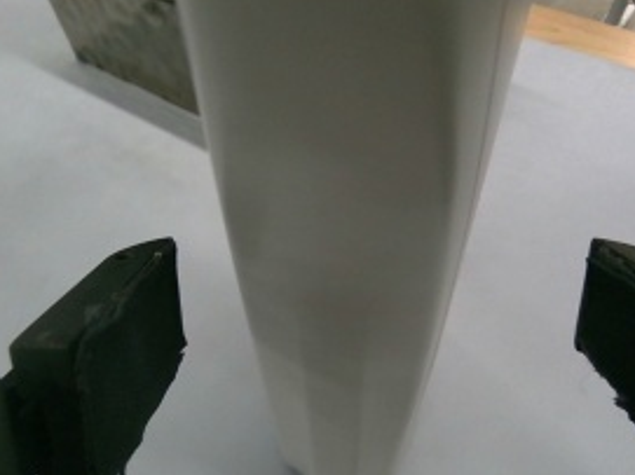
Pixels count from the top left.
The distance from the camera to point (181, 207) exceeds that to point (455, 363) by 6.2 cm.
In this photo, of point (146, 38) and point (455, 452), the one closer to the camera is point (455, 452).
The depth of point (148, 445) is 19.7 cm.
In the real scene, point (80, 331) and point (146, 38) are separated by 26.5 cm, point to point.
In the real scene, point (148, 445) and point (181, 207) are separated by 12.3 cm, point to point.
